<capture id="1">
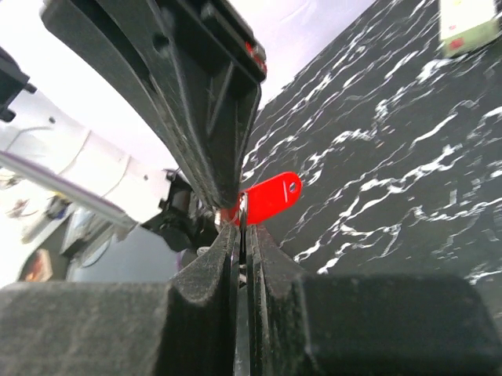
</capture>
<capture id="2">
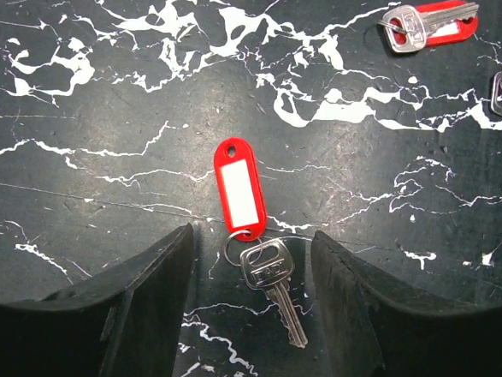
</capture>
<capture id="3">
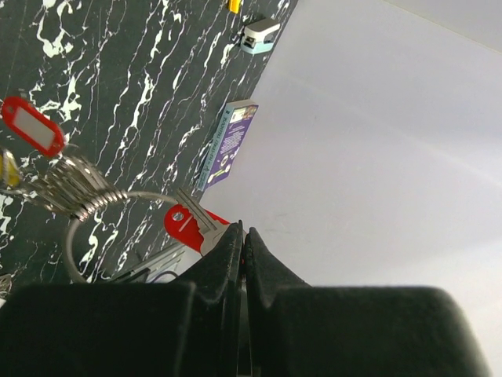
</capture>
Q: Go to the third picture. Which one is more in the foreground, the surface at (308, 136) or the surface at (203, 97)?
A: The surface at (203, 97).
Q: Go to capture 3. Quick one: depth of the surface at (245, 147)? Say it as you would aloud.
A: Seven hundred seventy-two millimetres.
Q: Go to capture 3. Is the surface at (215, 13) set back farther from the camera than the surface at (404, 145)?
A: No.
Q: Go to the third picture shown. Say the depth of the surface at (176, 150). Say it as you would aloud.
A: Four hundred ninety-seven millimetres.
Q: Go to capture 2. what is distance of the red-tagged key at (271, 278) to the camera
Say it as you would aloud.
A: One hundred sixty-one millimetres.
